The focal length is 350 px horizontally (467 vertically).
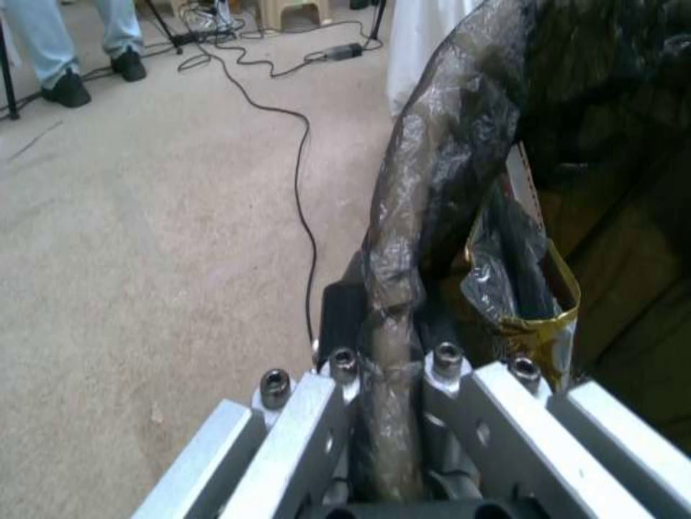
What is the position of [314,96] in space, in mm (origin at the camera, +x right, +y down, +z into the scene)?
(-109, -450, 1270)

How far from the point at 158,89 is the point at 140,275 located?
87.2cm

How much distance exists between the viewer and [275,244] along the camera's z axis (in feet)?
2.51

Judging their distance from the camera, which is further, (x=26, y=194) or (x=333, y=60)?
(x=333, y=60)

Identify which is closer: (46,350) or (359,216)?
(46,350)

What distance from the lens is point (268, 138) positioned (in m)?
1.08

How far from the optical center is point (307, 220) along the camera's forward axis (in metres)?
0.82

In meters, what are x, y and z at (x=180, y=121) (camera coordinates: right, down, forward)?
(-0.542, -0.351, 1.163)

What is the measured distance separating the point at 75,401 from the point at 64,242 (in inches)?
14.97

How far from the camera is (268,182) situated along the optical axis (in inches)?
36.17

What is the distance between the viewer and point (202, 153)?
1.03 metres

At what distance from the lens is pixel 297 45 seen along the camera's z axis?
163.1 cm

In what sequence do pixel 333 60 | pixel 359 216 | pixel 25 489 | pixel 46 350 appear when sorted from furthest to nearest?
1. pixel 333 60
2. pixel 359 216
3. pixel 46 350
4. pixel 25 489

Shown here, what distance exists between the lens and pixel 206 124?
1144mm

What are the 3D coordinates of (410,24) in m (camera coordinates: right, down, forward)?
(0.123, -0.331, 0.652)

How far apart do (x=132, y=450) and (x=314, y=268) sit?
0.38 metres

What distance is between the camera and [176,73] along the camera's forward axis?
144.4 cm

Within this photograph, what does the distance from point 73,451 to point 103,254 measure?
1.218 feet

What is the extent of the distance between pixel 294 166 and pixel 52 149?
29.54 inches

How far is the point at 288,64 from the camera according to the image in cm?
148.0

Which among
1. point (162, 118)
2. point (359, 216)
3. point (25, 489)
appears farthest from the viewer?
point (162, 118)

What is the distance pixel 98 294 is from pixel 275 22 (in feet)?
4.79

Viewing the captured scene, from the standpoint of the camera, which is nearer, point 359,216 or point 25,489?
point 25,489
